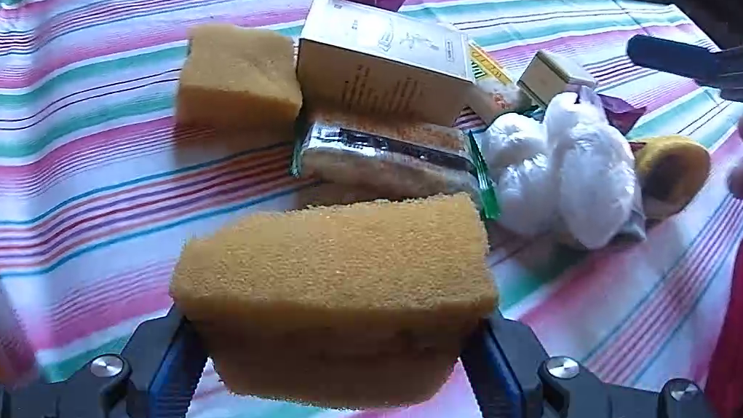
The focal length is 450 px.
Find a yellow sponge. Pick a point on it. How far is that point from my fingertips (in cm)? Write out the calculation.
Where the fingertips would meet: at (332, 274), depth: about 13.1 cm
Yellow sponge: at (239, 81), depth: about 21.9 cm
Ahead = object depth - fingertip depth = 21.9 - 13.1 = 8.8 cm
Right of the fingertips: about -4.6 cm
Down from the fingertips: about -7.3 cm
Straight-line distance = sqrt(ahead^2 + right^2 + down^2) = sqrt(8.8^2 + (-4.6)^2 + (-7.3)^2) = 12.3 cm
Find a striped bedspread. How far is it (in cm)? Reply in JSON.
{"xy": [49, 81], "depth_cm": 24.5}
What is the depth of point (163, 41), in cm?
28.1
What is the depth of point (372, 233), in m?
0.10
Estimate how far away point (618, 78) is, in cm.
35.7
